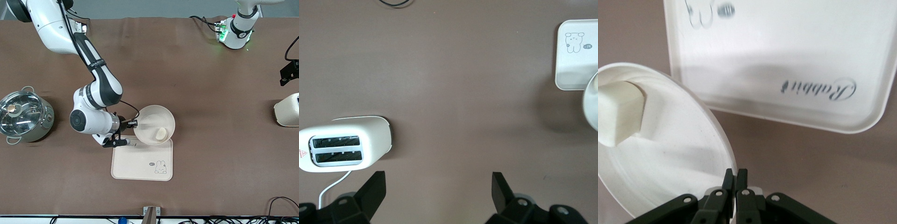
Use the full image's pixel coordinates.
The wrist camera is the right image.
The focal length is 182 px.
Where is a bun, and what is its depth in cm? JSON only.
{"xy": [619, 119], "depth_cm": 17.8}
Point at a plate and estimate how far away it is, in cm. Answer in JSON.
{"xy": [668, 159], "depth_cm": 21.8}
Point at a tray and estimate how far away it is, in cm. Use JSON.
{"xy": [785, 52], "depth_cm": 22.6}
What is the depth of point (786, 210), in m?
0.10
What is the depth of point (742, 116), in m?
0.28
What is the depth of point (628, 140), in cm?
23.0
